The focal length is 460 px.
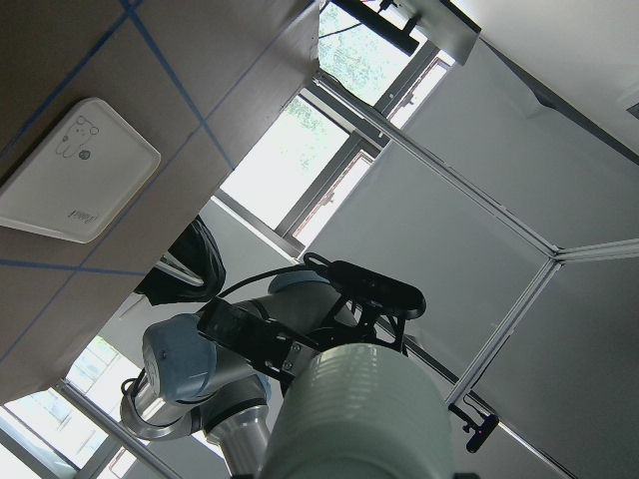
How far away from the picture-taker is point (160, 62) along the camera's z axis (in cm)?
71.3

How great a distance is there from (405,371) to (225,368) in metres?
0.35

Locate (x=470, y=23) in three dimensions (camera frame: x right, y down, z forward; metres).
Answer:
(0.295, -0.426, 0.903)

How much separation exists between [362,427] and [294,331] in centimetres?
17.9

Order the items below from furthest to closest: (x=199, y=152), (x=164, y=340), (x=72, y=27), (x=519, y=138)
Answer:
1. (x=519, y=138)
2. (x=199, y=152)
3. (x=72, y=27)
4. (x=164, y=340)

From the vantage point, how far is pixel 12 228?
680 mm

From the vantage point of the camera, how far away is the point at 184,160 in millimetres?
1026

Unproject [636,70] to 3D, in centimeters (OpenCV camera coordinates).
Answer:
(141.9, -76.8, 206.2)

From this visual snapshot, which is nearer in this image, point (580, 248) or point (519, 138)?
point (580, 248)

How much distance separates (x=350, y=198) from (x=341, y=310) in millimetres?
1995

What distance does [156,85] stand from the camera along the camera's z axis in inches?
29.39

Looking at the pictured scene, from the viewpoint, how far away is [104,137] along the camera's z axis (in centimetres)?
71.7

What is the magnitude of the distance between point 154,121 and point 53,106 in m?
0.24

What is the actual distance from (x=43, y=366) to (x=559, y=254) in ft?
4.62

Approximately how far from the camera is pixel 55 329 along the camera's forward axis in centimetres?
105.4

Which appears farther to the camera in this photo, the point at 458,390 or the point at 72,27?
the point at 458,390

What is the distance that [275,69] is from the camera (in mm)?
1117

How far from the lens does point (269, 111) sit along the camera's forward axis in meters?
1.28

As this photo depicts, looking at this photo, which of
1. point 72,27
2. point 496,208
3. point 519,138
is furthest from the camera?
point 519,138

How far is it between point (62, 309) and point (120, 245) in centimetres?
18.3

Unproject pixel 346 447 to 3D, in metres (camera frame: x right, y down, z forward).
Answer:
(0.007, 0.056, 0.125)

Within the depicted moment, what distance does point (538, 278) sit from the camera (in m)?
1.33

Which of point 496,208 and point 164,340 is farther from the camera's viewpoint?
point 496,208
